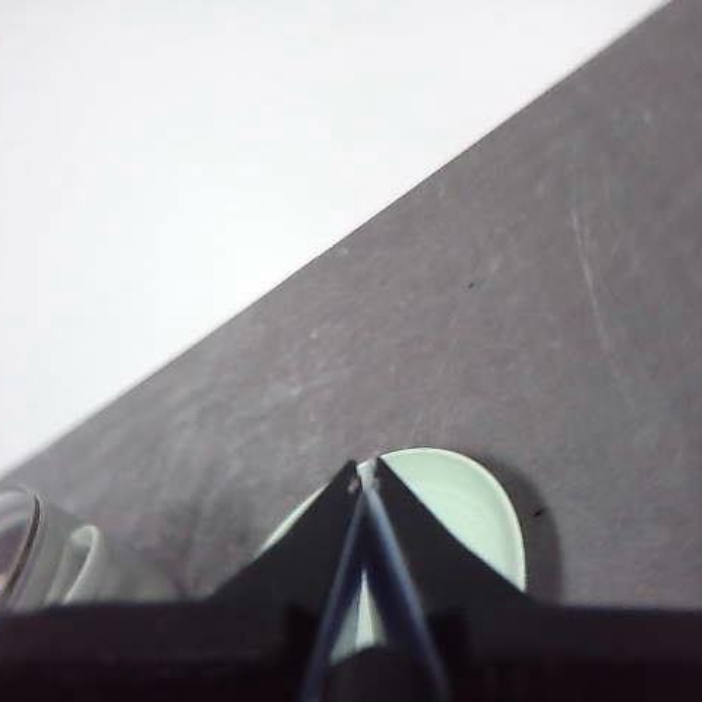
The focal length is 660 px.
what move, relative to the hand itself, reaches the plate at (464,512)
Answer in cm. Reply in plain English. 5 centimeters right, 14 centimeters down and 19 centimeters forward, gripper frame.
